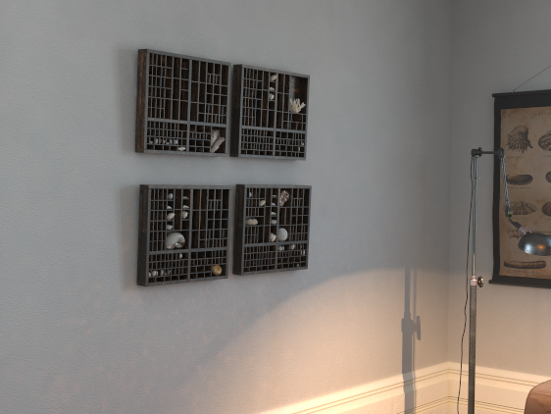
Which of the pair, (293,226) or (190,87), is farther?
(293,226)

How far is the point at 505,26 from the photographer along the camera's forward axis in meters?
5.13

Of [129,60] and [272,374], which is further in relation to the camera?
[272,374]

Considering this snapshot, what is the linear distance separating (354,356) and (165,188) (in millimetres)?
1653

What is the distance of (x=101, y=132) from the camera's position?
3.46m

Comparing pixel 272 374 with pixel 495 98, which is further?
pixel 495 98

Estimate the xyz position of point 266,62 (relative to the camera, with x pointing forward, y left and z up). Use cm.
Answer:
(414, 4, 68)

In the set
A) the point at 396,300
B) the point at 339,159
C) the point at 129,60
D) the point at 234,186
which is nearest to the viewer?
the point at 129,60

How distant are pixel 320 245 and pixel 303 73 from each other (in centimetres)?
88

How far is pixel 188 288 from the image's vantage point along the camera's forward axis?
3.81m

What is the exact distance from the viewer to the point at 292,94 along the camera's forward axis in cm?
425

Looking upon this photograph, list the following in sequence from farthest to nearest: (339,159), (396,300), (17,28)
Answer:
(396,300) → (339,159) → (17,28)

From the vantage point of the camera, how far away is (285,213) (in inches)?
164

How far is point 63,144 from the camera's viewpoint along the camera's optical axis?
10.9ft

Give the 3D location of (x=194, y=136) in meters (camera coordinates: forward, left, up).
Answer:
(3.75, 0.34, 0.30)

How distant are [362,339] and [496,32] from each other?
2.01 meters

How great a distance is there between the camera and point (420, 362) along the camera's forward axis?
518 cm

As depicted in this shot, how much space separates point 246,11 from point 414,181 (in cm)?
160

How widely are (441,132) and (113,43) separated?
8.06 ft

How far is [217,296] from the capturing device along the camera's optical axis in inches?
155

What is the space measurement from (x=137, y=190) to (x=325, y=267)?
128 cm

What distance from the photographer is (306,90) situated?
168 inches

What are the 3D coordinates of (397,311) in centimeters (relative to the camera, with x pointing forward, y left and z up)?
(499, -71, -61)
